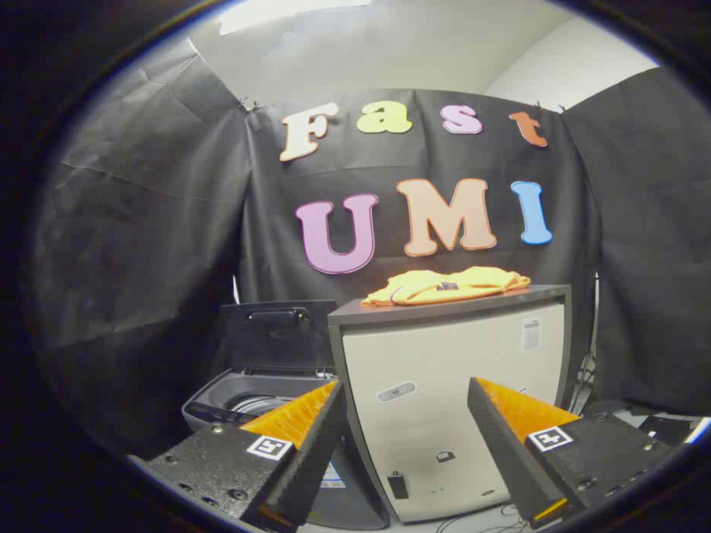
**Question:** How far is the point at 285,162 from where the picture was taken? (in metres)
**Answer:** about 0.925 metres

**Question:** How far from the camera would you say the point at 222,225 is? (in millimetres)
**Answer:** about 801 millimetres

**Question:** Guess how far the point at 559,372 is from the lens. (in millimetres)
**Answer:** about 292 millimetres

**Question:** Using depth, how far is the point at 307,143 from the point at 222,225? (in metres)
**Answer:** about 0.501 metres

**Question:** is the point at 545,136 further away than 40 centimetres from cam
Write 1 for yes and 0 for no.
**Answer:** 1

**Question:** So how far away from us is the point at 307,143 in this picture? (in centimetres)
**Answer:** about 91.8 centimetres

